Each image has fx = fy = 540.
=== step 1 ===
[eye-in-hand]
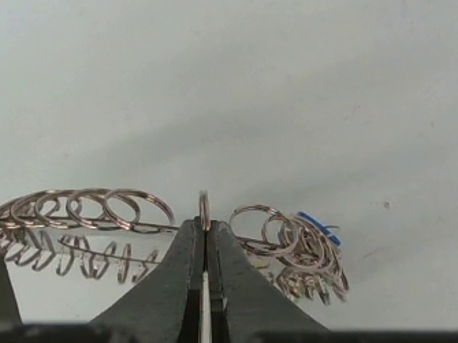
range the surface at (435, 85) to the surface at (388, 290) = 5.9 in
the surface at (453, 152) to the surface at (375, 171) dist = 2.3 in
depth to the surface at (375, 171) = 14.4 in
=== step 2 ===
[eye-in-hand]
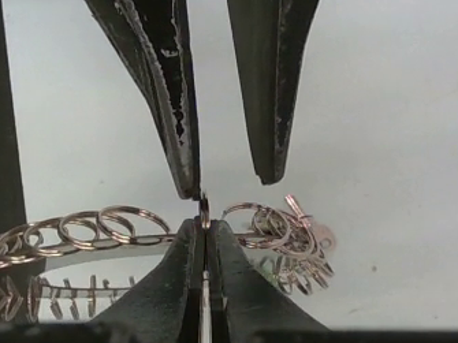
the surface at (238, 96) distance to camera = 17.4 in
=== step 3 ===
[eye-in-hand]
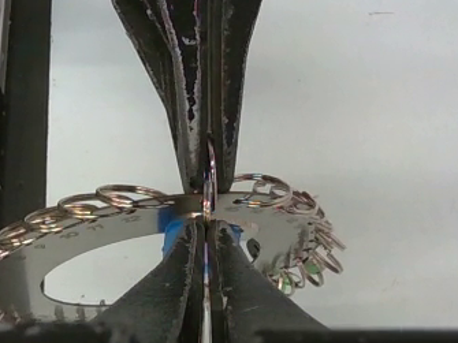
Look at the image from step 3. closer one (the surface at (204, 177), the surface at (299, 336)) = the surface at (299, 336)
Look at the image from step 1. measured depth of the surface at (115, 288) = 13.3 in
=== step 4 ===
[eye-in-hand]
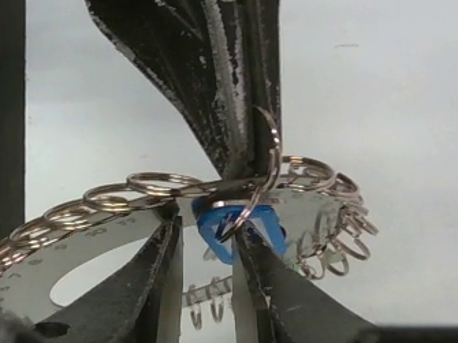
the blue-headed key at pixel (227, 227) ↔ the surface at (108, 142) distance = 13.1 in
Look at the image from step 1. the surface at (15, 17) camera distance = 14.8 in
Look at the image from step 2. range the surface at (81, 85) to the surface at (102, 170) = 2.9 in
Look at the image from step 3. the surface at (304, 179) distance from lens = 17.4 in
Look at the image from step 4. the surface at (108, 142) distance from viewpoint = 17.9 in
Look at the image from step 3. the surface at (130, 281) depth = 15.1 in
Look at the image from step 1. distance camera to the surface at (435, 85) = 15.1 in
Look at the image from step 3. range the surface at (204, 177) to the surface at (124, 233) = 1.4 in
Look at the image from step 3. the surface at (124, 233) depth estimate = 7.0 in
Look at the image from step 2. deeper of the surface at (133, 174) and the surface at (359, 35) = the surface at (359, 35)
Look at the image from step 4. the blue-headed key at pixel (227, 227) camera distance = 5.5 in
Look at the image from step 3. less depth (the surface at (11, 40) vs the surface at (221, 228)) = the surface at (221, 228)
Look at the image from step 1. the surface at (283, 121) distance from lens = 14.6 in
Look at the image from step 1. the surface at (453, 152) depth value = 14.6 in
